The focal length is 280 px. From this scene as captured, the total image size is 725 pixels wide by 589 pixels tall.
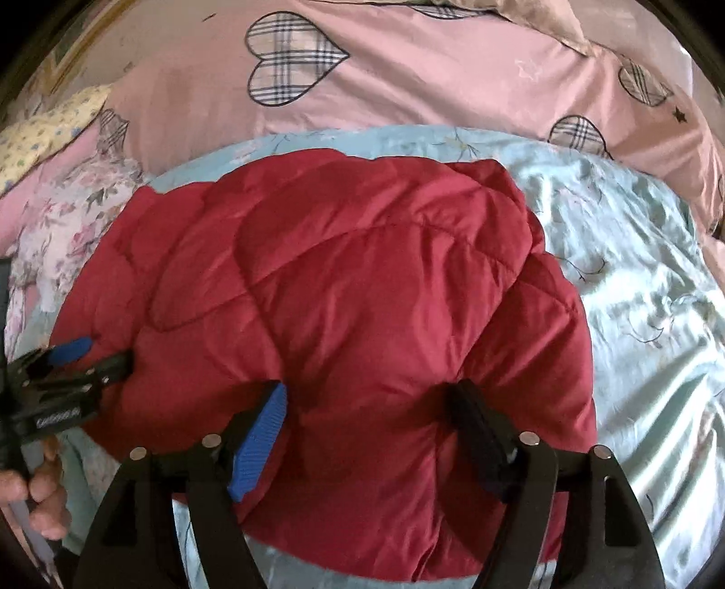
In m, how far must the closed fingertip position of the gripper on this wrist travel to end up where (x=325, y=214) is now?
0.099

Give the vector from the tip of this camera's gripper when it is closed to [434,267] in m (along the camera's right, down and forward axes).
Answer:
(0.031, -0.057, 0.002)

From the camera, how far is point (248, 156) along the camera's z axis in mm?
430

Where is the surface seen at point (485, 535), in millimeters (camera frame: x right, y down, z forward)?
(42, 81, 70)

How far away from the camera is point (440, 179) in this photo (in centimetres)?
17.1

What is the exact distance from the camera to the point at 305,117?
0.424 metres

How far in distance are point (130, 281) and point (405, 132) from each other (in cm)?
46.0

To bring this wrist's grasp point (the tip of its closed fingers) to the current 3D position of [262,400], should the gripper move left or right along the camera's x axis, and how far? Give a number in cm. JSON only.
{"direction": "left", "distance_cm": 3.9}

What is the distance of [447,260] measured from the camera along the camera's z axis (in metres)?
0.135

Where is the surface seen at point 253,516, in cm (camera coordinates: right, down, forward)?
(-4.5, 8.2, 8.2)

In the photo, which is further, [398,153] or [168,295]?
[398,153]

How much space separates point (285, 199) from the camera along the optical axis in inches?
7.22

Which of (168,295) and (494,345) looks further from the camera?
(168,295)

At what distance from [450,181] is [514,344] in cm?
12.1

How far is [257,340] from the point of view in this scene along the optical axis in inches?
4.69

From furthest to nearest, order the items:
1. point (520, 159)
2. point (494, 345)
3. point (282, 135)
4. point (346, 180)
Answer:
1. point (282, 135)
2. point (520, 159)
3. point (346, 180)
4. point (494, 345)

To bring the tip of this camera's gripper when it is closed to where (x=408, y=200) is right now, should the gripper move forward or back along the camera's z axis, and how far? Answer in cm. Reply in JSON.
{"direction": "forward", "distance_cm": 2.7}

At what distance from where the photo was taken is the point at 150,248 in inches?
7.07

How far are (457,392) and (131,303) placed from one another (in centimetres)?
20.9

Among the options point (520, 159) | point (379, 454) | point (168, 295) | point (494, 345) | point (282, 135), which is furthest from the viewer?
point (282, 135)

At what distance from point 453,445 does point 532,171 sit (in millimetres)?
429

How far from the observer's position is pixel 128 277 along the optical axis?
166 mm

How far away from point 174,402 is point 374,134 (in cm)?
48.6

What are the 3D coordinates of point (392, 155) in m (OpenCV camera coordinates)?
(0.038, -0.245, 0.391)

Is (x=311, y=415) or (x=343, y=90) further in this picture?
(x=343, y=90)

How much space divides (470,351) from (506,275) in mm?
47

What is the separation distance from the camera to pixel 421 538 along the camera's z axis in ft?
0.243
